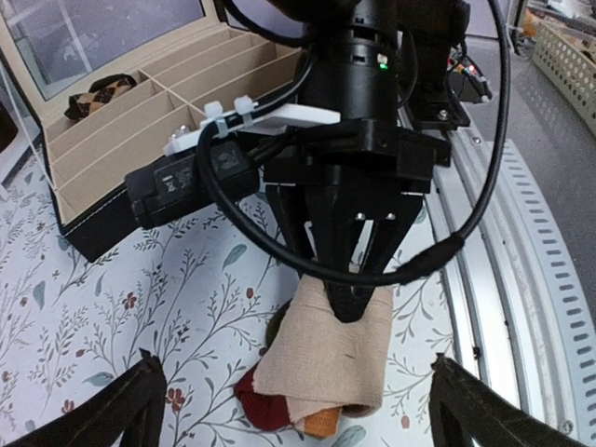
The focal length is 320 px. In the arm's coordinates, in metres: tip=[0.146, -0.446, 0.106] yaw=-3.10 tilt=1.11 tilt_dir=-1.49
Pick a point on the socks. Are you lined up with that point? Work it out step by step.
Socks: pixel (328, 358)
Spot straight below the gripper: (304, 395)
Error right in the image ≈ 0.012 m
Error up in the image ≈ 0.018 m
Image right, in the arm's axes = (cos(yaw), sin(yaw)) = (cos(-3.10), sin(-3.10)) = (-0.999, -0.042)
Image up, in the arm's axes = (-sin(yaw), cos(yaw)) = (0.042, -0.999)
Move = error right · image right + error up · image up = 0.012 · (-0.999, -0.042) + 0.018 · (0.042, -0.999) = (-0.011, -0.018) m
New position = tip + move = (0.146, -0.446) + (-0.011, -0.018) = (0.135, -0.464) m
Distance to move = √((-0.011)² + (-0.018)²) = 0.021 m
Lined up (within 0.02 m)? 0.021 ≥ 0.02, so no
